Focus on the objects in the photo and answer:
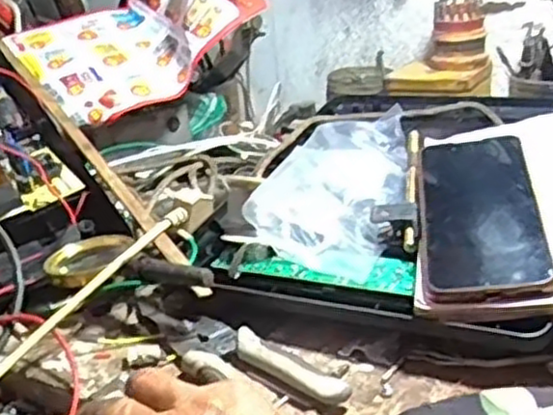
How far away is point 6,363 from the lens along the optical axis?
0.505 m

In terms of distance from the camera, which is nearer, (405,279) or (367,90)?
(405,279)

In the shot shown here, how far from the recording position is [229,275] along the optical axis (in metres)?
0.547

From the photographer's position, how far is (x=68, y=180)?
63.0cm

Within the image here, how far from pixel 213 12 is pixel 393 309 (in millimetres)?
452

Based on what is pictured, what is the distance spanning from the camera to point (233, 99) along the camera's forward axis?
3.368 ft

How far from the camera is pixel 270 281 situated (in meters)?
0.535

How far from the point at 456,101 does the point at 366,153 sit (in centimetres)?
18.4

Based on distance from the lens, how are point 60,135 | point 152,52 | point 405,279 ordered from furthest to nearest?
point 152,52 > point 60,135 > point 405,279

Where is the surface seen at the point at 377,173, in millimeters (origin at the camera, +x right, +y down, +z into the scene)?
(85, -29, 629)

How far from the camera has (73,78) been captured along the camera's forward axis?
0.798 metres

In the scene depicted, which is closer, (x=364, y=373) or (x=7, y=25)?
(x=364, y=373)

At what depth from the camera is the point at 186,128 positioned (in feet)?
2.898

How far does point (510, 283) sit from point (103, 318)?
292 millimetres

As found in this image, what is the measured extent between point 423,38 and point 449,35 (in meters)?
0.086

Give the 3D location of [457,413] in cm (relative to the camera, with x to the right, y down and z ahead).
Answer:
(7.4, 8.4, 30.5)

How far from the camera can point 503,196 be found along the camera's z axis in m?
0.512

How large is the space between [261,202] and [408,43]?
1.600 ft

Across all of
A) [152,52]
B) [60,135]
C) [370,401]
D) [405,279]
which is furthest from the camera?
[152,52]

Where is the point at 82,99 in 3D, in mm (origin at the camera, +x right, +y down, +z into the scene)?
(-203, -113, 778)

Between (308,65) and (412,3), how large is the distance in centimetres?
16.3

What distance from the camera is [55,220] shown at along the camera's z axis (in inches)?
24.52

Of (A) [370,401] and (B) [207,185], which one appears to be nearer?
(A) [370,401]
